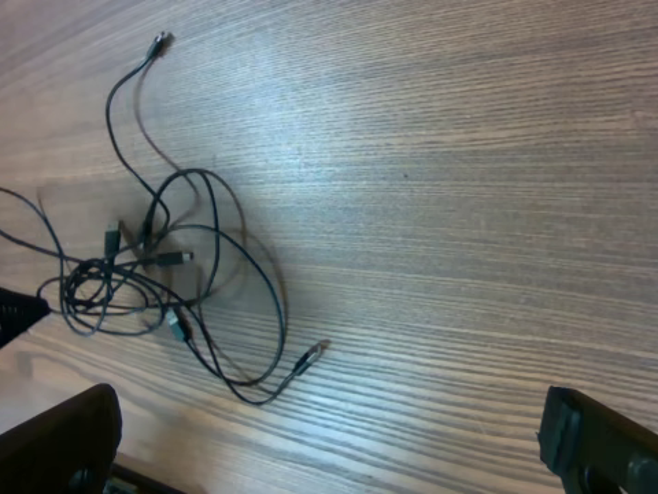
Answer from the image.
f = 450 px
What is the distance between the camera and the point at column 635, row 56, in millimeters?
It's roughly 224 millimeters from the lens.

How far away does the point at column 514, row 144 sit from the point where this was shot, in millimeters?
It's about 261 millimeters away.

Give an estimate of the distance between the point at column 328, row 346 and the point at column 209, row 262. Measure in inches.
roughly 5.4 inches

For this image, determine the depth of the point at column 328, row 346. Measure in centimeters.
About 35.8 centimeters from the camera.

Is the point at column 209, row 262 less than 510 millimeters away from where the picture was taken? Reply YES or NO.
YES.

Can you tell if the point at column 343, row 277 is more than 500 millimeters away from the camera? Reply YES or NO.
NO.

